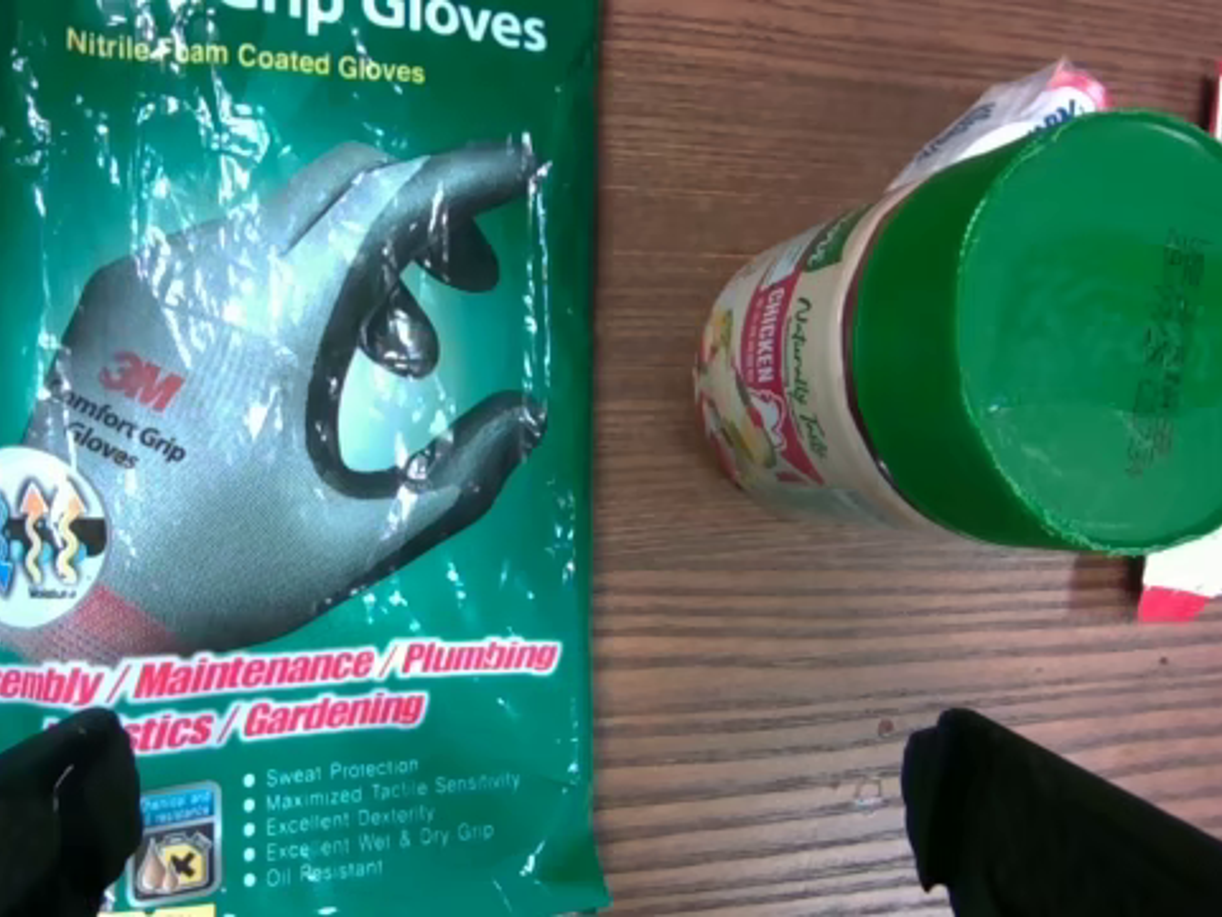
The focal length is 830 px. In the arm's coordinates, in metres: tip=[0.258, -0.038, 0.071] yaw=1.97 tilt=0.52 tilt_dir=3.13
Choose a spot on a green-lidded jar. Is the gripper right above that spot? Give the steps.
Green-lidded jar: at (1004, 360)
Where the gripper would land: (447, 634)
Error right in the picture: about 0.070 m
Error up in the picture: about 0.050 m
Picture right, in the arm's axes = (cos(yaw), sin(yaw)) = (cos(1.97), sin(1.97)) = (-0.389, 0.921)
Picture up, in the arm's axes = (-sin(yaw), cos(yaw)) = (-0.921, -0.389)
Move = error right * picture right + error up * picture up = 0.070 * (-0.389, 0.921) + 0.050 * (-0.921, -0.389) = (-0.073, 0.045) m
New position = tip + move = (0.258, -0.038) + (-0.073, 0.045) = (0.185, 0.007) m
Distance to move = sqrt((-0.073)^2 + 0.045^2) = 0.086 m
Lined up (within 0.02 m)? 0.086 >= 0.02, so no
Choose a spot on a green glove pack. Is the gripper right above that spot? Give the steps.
Green glove pack: at (240, 202)
Where the gripper would land: (447, 634)
Error right in the picture: about -0.040 m
Error up in the picture: about 0.083 m
Picture right, in the arm's axes = (cos(yaw), sin(yaw)) = (cos(1.97), sin(1.97)) = (-0.389, 0.921)
Picture up, in the arm's axes = (-sin(yaw), cos(yaw)) = (-0.921, -0.389)
Move = error right * picture right + error up * picture up = -0.040 * (-0.389, 0.921) + 0.083 * (-0.921, -0.389) = (-0.061, -0.069) m
New position = tip + move = (0.258, -0.038) + (-0.061, -0.069) = (0.197, -0.107) m
Distance to move = sqrt((-0.061)^2 + (-0.069)^2) = 0.092 m
Lined up (within 0.02 m)? 0.092 >= 0.02, so no
